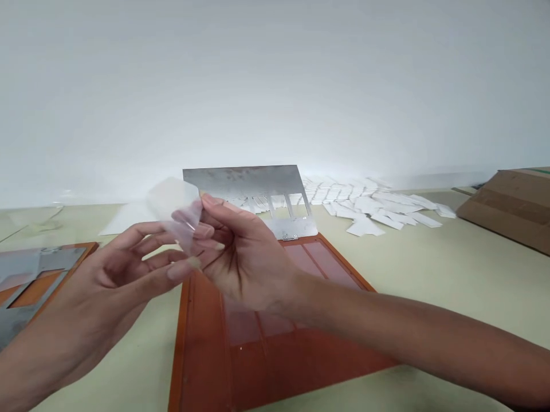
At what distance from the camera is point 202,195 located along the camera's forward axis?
0.144m

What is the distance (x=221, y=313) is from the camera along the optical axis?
0.804 feet

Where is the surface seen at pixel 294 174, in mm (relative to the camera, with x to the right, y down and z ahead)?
(47, -106, 467)

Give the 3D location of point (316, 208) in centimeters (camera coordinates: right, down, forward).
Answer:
(12.6, 1.0, 58.7)

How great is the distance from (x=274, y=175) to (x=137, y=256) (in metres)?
0.361

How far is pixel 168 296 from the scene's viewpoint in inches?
11.00

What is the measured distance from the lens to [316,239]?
1.395 ft

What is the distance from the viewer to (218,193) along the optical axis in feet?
1.316

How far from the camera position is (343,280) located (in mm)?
330

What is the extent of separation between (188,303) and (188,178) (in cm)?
31.7

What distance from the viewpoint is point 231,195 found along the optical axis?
0.409 metres

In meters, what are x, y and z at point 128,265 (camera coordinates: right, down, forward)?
(-0.126, 0.069, 0.141)

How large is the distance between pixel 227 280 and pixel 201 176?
0.340 meters

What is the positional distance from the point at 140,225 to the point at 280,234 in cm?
30.5

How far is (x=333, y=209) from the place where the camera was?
22.81 inches

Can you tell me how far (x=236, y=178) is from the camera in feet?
1.383
